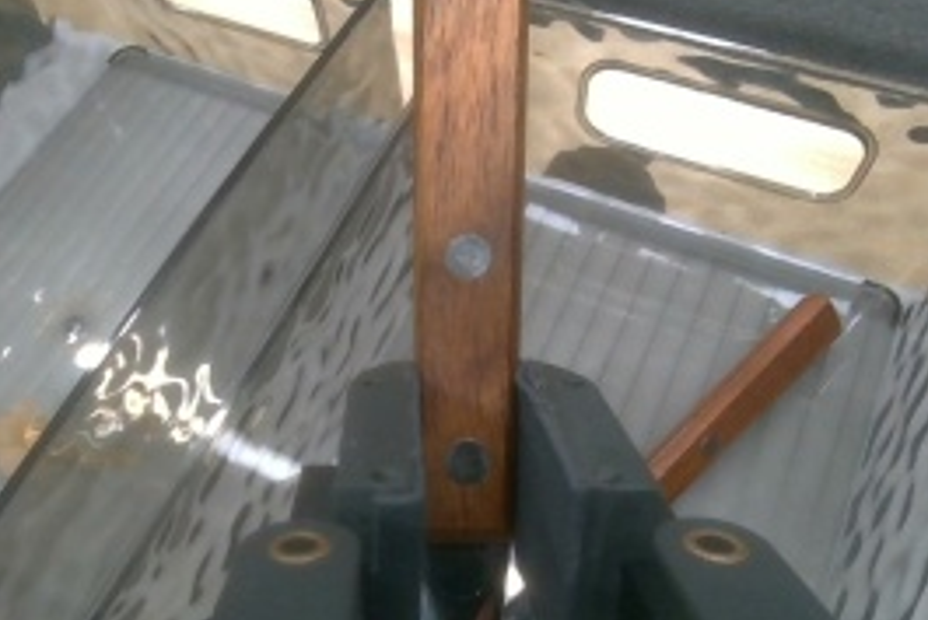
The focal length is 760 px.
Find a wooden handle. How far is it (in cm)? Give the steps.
Pixel: (464, 138)
Edges: (414, 246), (520, 246)
Apparent size = 520 - 414 = 106 px
Real size ≈ 1.2 cm
Distance from the camera = focal length · real size / apparent size = 760 · 1.2 / 106 = 8.6 cm
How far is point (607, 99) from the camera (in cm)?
23.8
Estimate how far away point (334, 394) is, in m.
0.230
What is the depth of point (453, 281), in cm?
8.5
